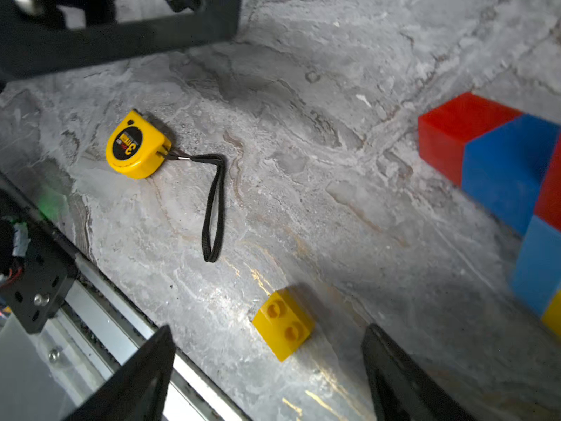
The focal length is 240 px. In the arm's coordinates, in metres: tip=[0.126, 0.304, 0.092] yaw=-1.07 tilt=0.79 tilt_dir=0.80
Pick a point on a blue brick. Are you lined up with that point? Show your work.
Blue brick: at (506, 158)
Going straight down, the gripper lands at: (297, 319)
Offset right in the image ≈ 0.106 m
Offset up in the image ≈ 0.073 m
Image right, in the arm's axes = (cos(yaw), sin(yaw)) = (cos(-1.07), sin(-1.07)) = (0.480, -0.877)
Image up, in the arm's axes = (-sin(yaw), cos(yaw)) = (0.877, 0.480)
Move = offset right · image right + offset up · image up = 0.106 · (0.480, -0.877) + 0.073 · (0.877, 0.480) = (0.115, -0.058) m
New position = tip + move = (0.126, 0.304) + (0.115, -0.058) = (0.241, 0.246) m
Length of the move = √(0.115² + (-0.058)²) = 0.129 m
Lined up (within 0.02 m)? 0.129 ≥ 0.02, so no
